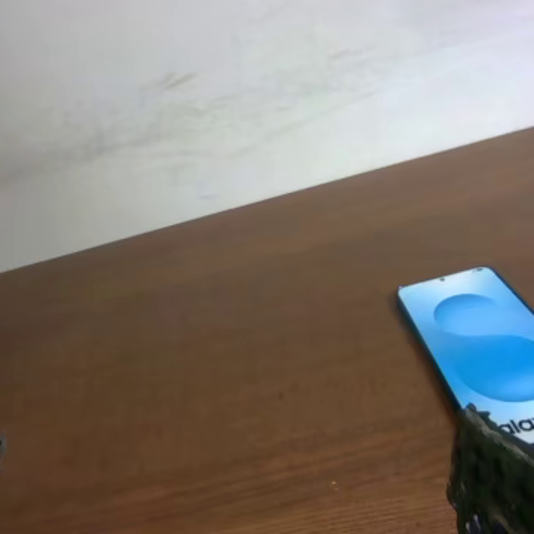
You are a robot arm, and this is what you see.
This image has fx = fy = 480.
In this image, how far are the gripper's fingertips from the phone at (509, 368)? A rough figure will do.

257 millimetres

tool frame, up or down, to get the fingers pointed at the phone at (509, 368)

down

